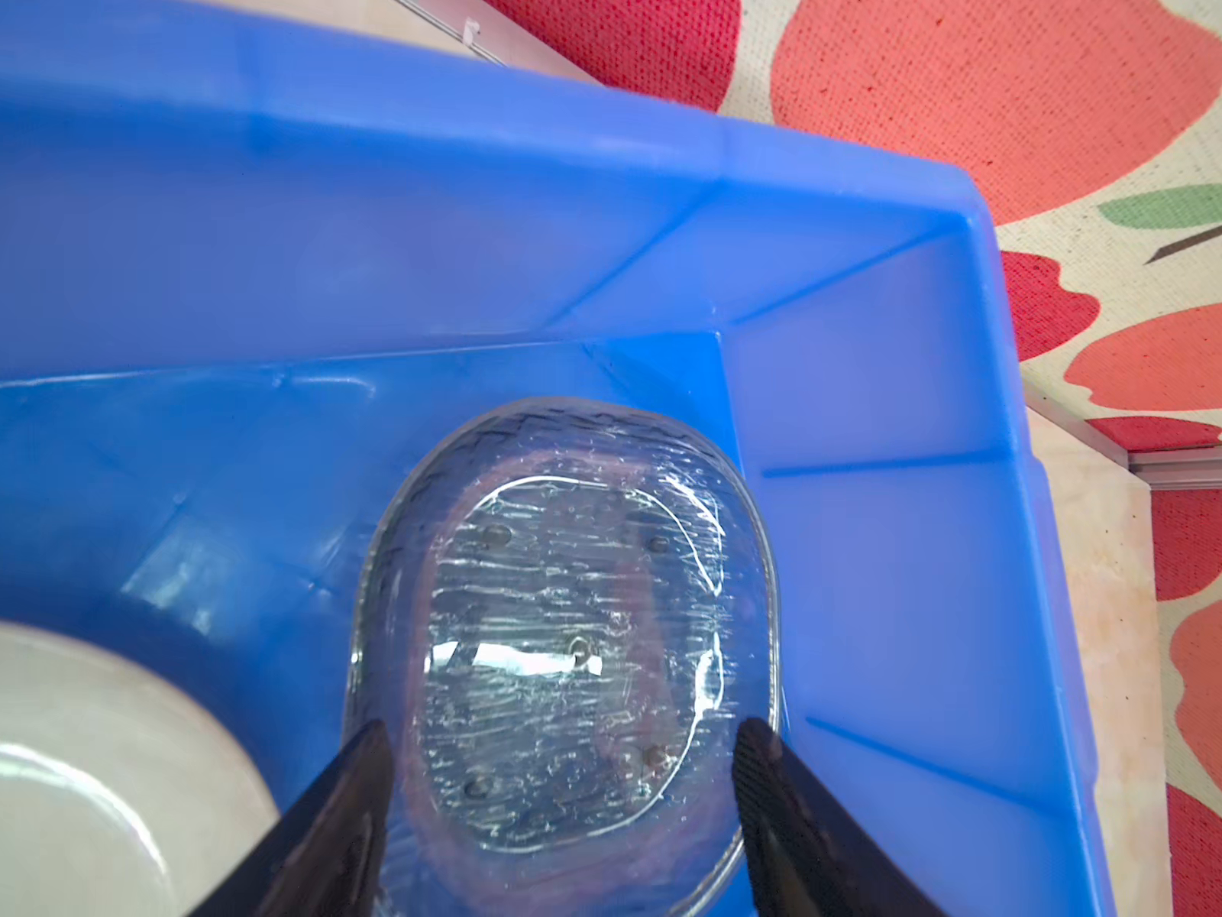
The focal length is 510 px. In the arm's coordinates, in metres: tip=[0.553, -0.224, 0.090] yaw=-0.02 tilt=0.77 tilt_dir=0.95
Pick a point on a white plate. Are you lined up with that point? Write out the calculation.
White plate: pixel (50, 788)
Where the gripper would land if lowered straight down: (470, 677)
Gap right in the picture ~ -0.085 m
Gap up in the picture ~ -0.011 m
Picture right, in the arm's axes = (cos(yaw), sin(yaw)) = (cos(-0.02), sin(-0.02)) = (1.000, -0.020)
Picture up, in the arm's axes = (-sin(yaw), cos(yaw)) = (0.020, 1.000)
Move = gap right * picture right + gap up * picture up = -0.085 * (1.000, -0.020) + (-0.011) * (0.020, 1.000) = (-0.085, -0.009) m
Target = tip + move = (0.553, -0.224) + (-0.085, -0.009) = (0.468, -0.233) m
Length of the move = sqrt((-0.085)**2 + (-0.009)**2) = 0.085 m
Lined up (within 0.02 m)? 0.085 >= 0.02, so no
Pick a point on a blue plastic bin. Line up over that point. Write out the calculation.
Blue plastic bin: pixel (376, 240)
Where the gripper would land if lowered straight down: (470, 677)
Gap right in the picture ~ -0.036 m
Gap up in the picture ~ 0.083 m
Picture right, in the arm's axes = (cos(yaw), sin(yaw)) = (cos(-0.02), sin(-0.02)) = (1.000, -0.020)
Picture up, in the arm's axes = (-sin(yaw), cos(yaw)) = (0.020, 1.000)
Move = gap right * picture right + gap up * picture up = -0.036 * (1.000, -0.020) + 0.083 * (0.020, 1.000) = (-0.034, 0.084) m
Target = tip + move = (0.553, -0.224) + (-0.034, 0.084) = (0.519, -0.140) m
Length of the move = sqrt((-0.034)**2 + 0.084**2) = 0.091 m
Already lined up (within 0.02 m)? 0.091 >= 0.02, so no
